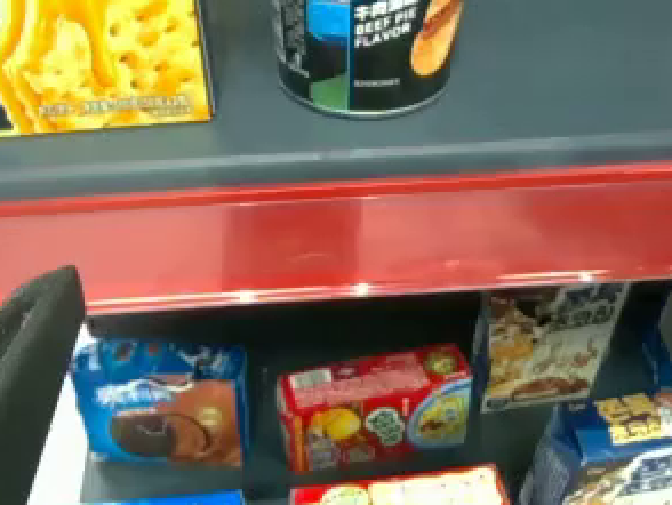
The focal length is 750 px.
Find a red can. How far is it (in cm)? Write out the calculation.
Pixel: (371, 410)
Endpoints: (283, 425), (470, 391)
Span in pixels = sqrt((470 - 283)^2 + (425 - 391)^2) = 190 px
Physical span: about 15.4 cm
Distance = focal length * physical span / span in pixels = 750 * 15.4 / 190 = 60.8 cm
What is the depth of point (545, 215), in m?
0.254
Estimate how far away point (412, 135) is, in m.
0.259
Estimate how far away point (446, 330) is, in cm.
66.4
